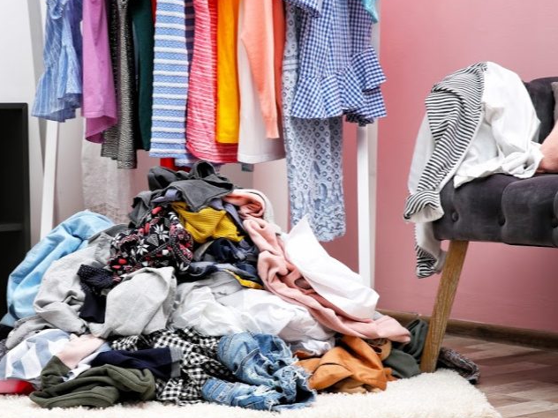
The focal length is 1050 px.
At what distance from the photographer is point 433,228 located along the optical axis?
2.59m

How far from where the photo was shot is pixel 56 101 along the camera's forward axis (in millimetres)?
3123

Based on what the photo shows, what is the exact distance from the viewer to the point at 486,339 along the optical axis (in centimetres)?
329

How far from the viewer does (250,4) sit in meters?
2.98

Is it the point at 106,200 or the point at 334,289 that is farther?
the point at 106,200

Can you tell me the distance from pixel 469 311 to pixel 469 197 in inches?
39.1

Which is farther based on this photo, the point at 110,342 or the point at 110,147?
the point at 110,147

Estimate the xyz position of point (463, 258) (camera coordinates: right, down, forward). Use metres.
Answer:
(0.45, 0.12, 2.59)

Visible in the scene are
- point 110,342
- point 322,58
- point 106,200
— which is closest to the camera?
point 110,342

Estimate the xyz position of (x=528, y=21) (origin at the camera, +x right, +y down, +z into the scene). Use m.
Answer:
(0.76, -0.57, 3.20)

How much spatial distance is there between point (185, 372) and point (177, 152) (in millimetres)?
873

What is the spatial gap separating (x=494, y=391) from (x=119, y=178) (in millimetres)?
1488

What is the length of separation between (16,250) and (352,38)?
1.25 m

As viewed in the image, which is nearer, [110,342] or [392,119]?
[110,342]

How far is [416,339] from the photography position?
2695mm

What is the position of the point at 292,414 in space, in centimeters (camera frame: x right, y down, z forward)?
(3, 42, 212)

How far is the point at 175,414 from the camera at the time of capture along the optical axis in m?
2.12

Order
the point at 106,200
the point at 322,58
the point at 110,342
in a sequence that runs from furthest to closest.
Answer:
the point at 106,200, the point at 322,58, the point at 110,342

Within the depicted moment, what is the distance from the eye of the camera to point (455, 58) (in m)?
3.43

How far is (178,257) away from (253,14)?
84 cm

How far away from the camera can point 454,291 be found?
2.60m

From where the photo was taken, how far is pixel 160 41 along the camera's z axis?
298cm

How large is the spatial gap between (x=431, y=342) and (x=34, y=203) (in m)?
1.71
